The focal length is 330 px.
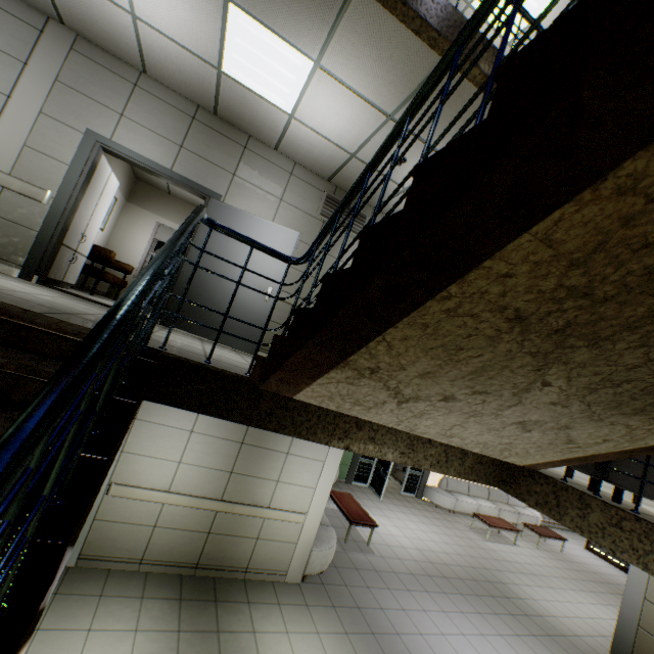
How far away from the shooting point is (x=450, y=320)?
1294 mm

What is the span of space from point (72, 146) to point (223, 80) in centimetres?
222

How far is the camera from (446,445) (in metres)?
2.90

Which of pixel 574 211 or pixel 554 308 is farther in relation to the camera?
pixel 554 308

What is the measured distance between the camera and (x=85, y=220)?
17.0 ft

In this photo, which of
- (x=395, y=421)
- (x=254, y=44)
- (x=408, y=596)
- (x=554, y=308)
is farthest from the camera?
(x=408, y=596)

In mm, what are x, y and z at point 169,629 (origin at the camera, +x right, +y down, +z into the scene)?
(-1978, 3797, 4098)

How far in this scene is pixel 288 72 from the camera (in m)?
3.78

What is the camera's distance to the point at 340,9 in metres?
2.94

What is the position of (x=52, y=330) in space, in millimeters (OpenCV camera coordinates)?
(-1434, 19, 1709)

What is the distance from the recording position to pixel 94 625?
383cm

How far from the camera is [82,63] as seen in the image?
441 cm

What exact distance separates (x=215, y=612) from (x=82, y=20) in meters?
7.99

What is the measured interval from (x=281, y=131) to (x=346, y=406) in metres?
4.44

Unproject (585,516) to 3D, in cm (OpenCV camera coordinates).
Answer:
(196, 144, 249)

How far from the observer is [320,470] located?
19.3 ft

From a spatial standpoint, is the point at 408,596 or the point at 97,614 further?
the point at 408,596

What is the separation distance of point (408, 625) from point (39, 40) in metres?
10.3

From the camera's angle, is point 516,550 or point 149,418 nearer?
point 149,418

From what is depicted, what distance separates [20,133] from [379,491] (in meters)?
12.4

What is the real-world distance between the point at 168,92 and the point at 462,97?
414 cm

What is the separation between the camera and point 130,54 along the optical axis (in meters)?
4.39

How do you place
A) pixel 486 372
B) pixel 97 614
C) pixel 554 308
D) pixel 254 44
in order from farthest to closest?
1. pixel 97 614
2. pixel 254 44
3. pixel 486 372
4. pixel 554 308
